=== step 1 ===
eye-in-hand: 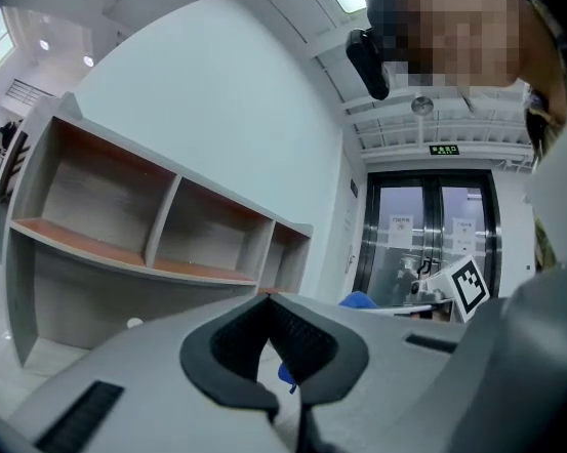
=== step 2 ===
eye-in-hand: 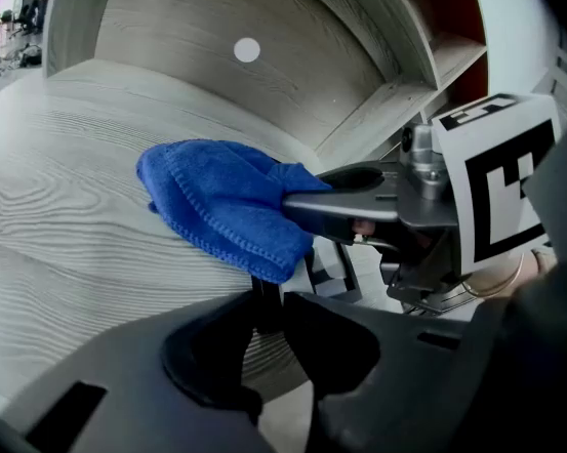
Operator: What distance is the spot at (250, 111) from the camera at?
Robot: 0.302 meters
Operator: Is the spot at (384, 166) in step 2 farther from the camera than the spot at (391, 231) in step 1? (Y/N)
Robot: N
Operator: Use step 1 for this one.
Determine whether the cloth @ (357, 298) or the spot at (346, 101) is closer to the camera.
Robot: The cloth @ (357, 298)
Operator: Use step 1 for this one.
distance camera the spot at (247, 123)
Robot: 0.528 meters
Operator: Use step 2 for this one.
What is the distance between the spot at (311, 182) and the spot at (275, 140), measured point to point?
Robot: 0.227 meters
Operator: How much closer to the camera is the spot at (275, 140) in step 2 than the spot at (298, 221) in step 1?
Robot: 0.534 meters
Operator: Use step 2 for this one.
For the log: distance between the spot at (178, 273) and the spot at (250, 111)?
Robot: 0.370 meters
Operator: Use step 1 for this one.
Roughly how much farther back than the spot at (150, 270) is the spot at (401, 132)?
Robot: 1.318 meters
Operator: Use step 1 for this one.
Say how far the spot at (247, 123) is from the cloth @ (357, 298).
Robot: 0.650 meters
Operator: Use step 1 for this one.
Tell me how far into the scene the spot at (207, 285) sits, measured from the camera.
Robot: 0.463 meters
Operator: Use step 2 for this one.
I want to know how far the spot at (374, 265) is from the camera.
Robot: 0.308 meters
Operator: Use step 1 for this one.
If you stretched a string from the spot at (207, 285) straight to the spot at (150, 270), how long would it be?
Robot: 0.249 meters
